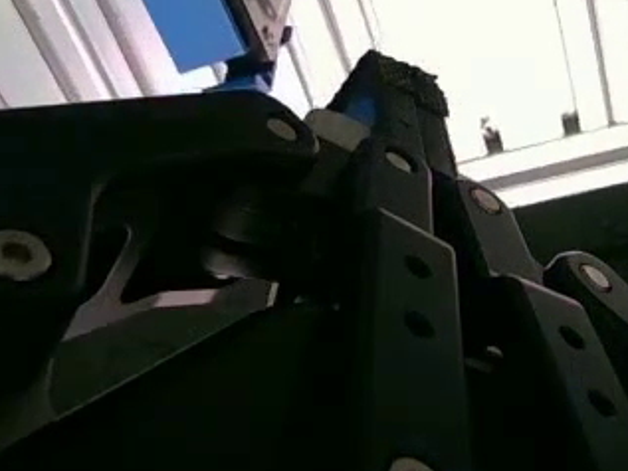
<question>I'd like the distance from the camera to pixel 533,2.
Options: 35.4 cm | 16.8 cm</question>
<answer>35.4 cm</answer>
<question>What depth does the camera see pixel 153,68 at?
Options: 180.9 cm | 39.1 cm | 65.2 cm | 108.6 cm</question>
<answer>39.1 cm</answer>
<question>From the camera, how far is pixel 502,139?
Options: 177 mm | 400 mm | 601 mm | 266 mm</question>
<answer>400 mm</answer>
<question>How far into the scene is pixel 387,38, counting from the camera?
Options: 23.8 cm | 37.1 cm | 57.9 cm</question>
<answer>37.1 cm</answer>
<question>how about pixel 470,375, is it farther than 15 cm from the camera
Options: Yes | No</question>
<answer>No</answer>
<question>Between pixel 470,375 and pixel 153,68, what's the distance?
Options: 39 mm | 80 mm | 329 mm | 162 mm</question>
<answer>329 mm</answer>
